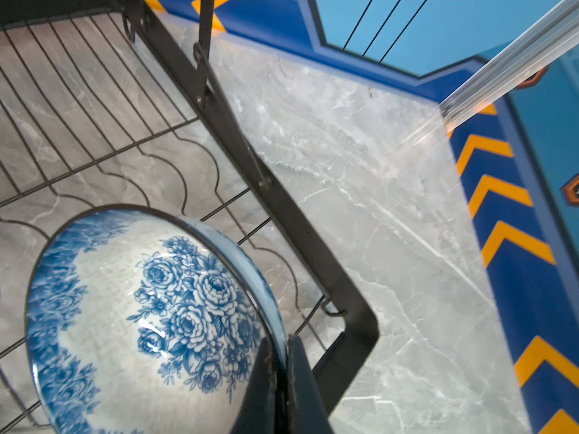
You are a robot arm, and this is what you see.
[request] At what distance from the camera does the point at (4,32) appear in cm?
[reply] Approximately 22.5 cm.
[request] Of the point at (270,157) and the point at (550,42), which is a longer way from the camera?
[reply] The point at (550,42), I'd say.
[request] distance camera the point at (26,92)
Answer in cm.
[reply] Depth: 21.6 cm.
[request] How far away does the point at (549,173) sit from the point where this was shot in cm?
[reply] Somewhere near 37.3 cm.
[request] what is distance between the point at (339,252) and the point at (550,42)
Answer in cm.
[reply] ~43.6 cm
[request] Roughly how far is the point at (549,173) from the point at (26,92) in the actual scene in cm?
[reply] About 65.1 cm apart.
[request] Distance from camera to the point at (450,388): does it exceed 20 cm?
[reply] yes
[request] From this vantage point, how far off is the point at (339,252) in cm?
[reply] 29.1 cm from the camera.
